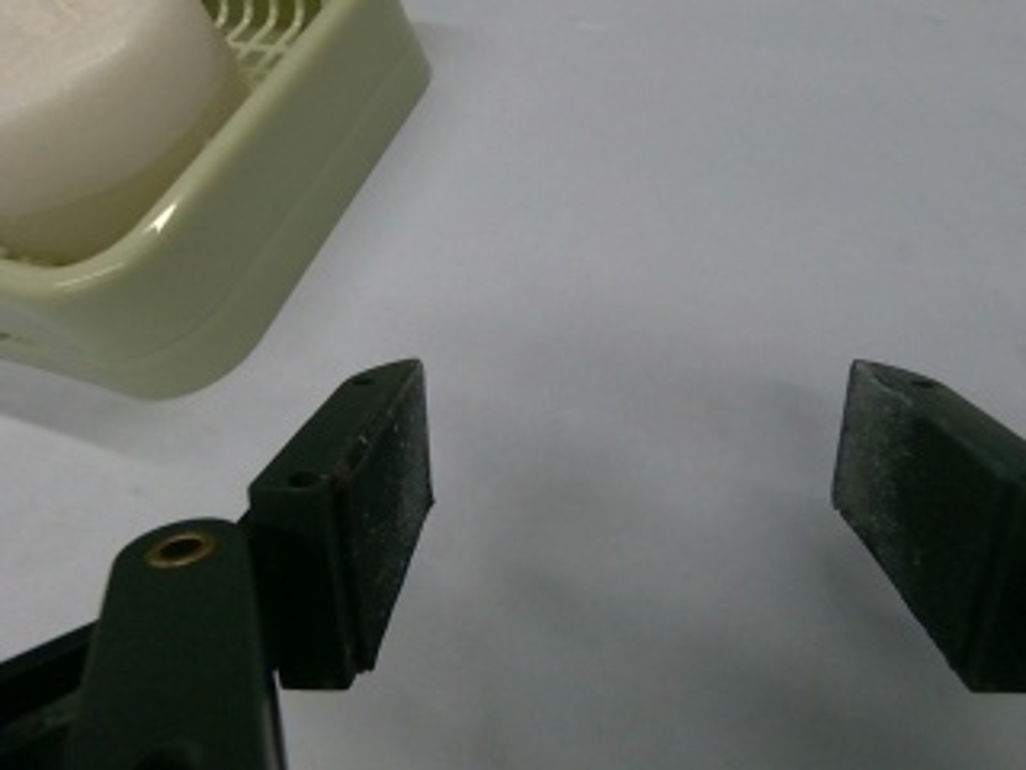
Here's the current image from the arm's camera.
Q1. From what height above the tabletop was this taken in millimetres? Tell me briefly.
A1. The camera is at 115 millimeters.

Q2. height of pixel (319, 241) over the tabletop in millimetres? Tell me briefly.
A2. Its height is 0 millimeters.

